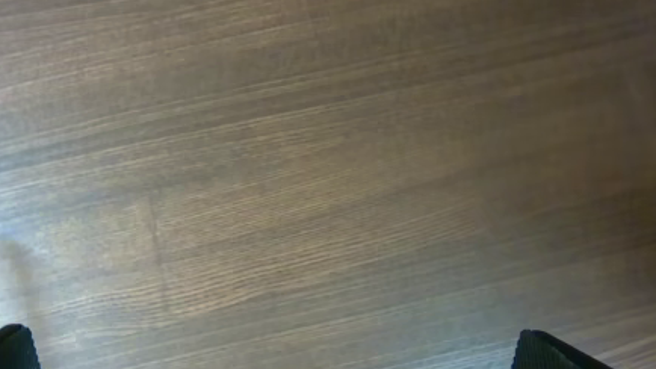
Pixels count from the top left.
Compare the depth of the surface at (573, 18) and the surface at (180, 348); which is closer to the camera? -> The surface at (180, 348)
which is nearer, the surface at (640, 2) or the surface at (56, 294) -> The surface at (56, 294)
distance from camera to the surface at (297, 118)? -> 15.9 inches
